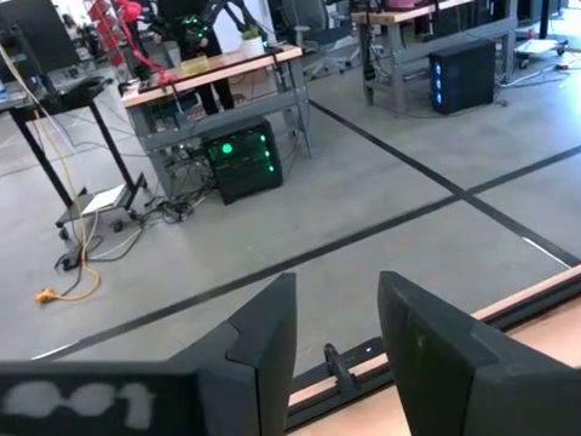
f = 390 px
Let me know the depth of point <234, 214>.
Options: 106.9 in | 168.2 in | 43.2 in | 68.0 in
106.9 in
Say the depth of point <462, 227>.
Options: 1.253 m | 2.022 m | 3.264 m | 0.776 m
2.022 m
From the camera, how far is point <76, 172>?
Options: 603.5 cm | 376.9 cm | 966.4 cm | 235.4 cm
376.9 cm
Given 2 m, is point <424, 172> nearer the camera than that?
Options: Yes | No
No
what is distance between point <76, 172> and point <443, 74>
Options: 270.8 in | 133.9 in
133.9 in
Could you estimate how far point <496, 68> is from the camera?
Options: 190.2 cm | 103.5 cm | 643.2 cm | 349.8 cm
349.8 cm
